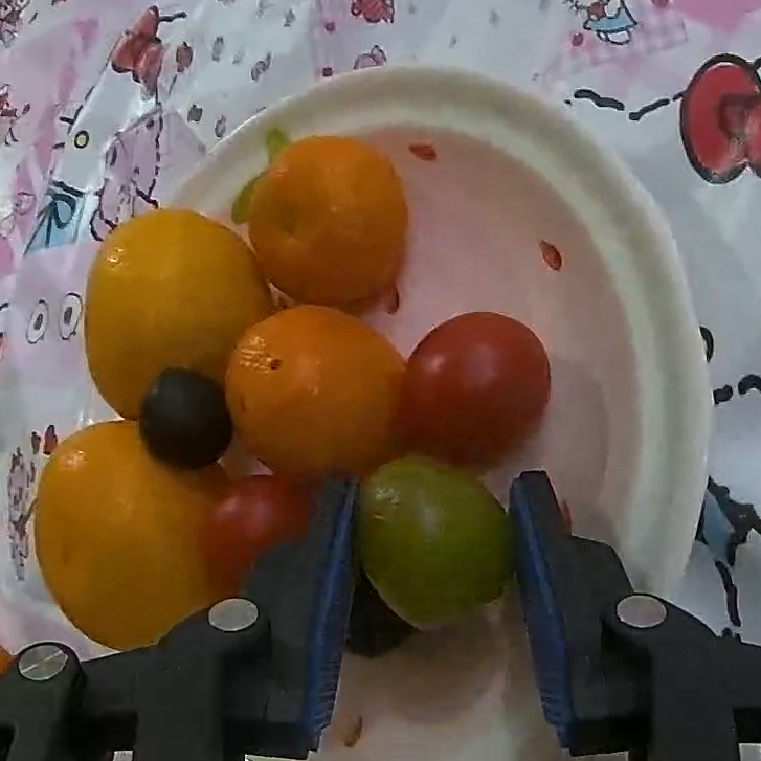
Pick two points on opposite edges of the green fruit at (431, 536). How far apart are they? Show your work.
Physical size ≈ 3.2 cm
Edges: (391, 461), (472, 613)
Size in the image = √((472 − 391)² + (613 − 461)²) = 172 px
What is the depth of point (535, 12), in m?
0.161
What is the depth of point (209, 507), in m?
0.143
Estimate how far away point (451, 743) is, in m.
0.112
